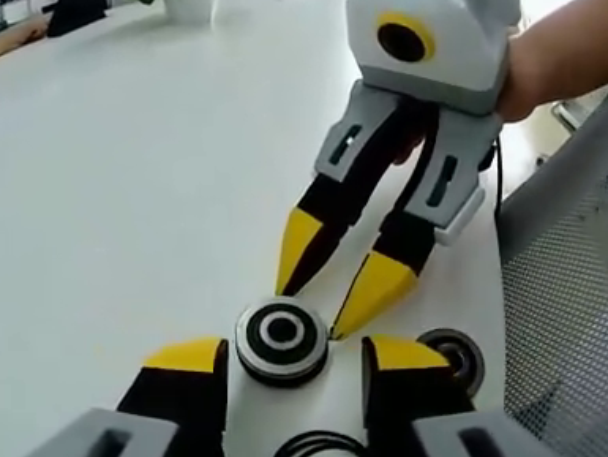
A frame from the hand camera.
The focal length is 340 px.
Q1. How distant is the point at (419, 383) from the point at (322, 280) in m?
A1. 0.111

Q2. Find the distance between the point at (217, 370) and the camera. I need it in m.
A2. 0.094

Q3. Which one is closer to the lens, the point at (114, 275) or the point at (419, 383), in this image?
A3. point at (419, 383)

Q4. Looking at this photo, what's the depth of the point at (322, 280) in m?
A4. 0.192

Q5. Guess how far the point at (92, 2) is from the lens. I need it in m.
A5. 0.676

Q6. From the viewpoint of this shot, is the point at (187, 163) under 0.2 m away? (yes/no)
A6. no

